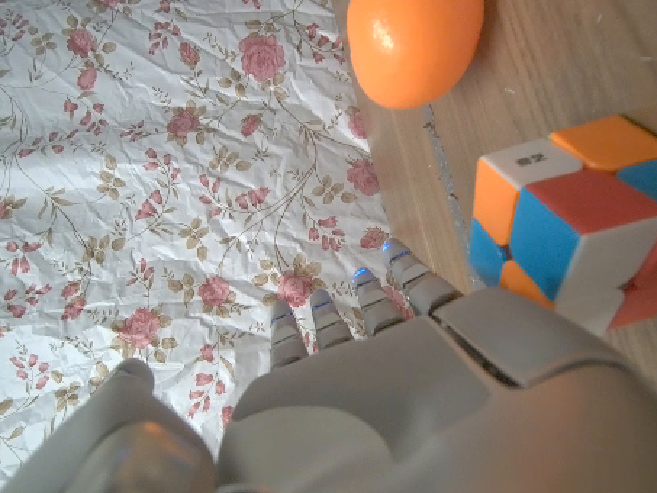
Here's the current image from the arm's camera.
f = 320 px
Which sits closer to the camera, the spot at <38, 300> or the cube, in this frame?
The closer one is the cube.
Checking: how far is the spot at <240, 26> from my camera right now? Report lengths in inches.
Somewhere near 23.8 in.
